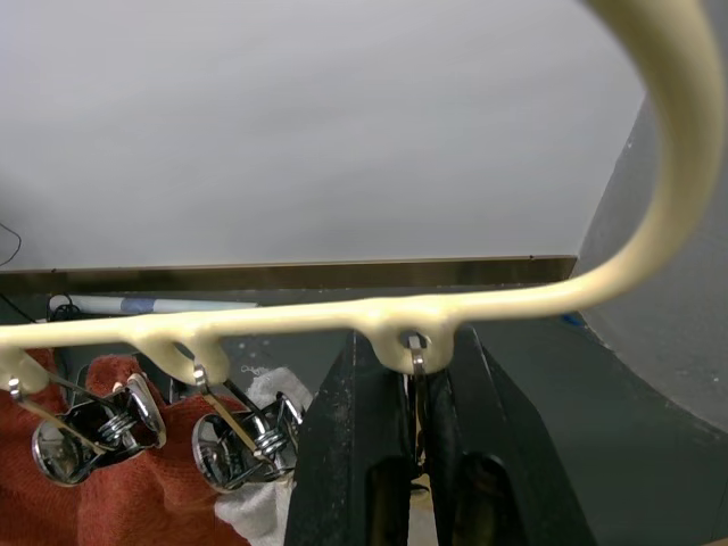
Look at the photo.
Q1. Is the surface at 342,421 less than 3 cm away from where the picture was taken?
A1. No.

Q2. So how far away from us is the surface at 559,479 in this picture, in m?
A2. 0.060 m.

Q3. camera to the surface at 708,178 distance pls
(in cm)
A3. 6.0 cm.

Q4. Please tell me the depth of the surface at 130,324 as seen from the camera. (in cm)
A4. 7.5 cm.

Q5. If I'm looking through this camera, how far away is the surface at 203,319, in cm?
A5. 7.4 cm.

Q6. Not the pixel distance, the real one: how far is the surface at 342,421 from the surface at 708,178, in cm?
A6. 6.1 cm.

